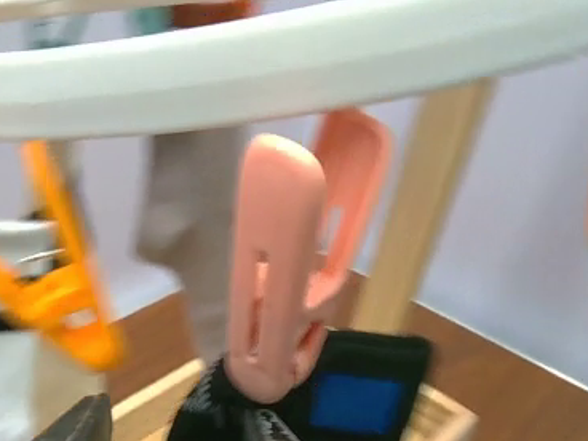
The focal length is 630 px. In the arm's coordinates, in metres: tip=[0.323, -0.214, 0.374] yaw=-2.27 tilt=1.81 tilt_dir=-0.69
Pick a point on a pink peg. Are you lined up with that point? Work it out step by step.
Pink peg: pixel (272, 269)
Spot straight below the gripper: below the picture
Offset right in the picture: about 0.018 m
Offset up in the picture: about -0.009 m, ignoring height (the point only appears above the landing spot because of the viewpoint)
Picture right, in the arm's axes = (cos(yaw), sin(yaw)) = (cos(-2.27), sin(-2.27)) = (-0.644, -0.765)
Picture up, in the arm's axes = (-sin(yaw), cos(yaw)) = (0.765, -0.644)
Move = offset right * picture right + offset up * picture up = 0.018 * (-0.644, -0.765) + (-0.009) * (0.765, -0.644) = (-0.018, -0.008) m
New position = tip + move = (0.323, -0.214) + (-0.018, -0.008) = (0.305, -0.222) m
Length of the move = sqrt((-0.018)^2 + (-0.008)^2) = 0.01970 m
Lined up (within 0.02 m)? 0.01970 < 0.02, so yes
